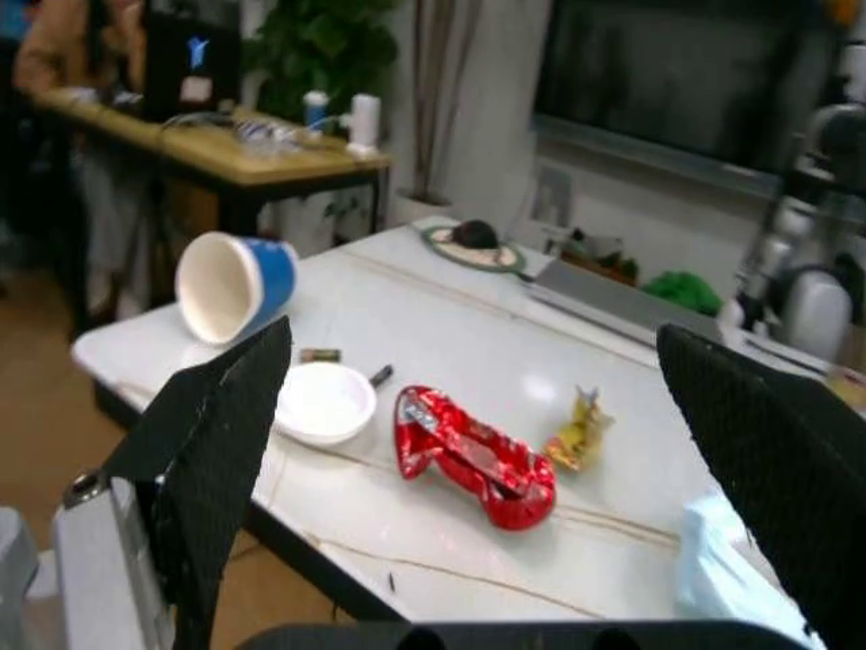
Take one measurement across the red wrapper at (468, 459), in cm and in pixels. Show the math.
Real size ≈ 12.3 cm
Endpoints: (394, 420), (554, 505)
Size in the image = √((554 - 394)² + (505 - 420)²) = 181 px
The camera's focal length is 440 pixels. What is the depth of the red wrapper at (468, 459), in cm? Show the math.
Depth = focal length · real size / size in the image = 440 · 12.3 / 181 = 29.9 cm
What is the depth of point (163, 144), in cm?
125.3
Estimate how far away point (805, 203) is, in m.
0.860
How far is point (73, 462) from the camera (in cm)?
132.0
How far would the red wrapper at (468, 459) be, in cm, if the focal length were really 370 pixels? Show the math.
Depth = focal length · real size / size in the image = 370 · 12.3 / 181 = 25.1 cm
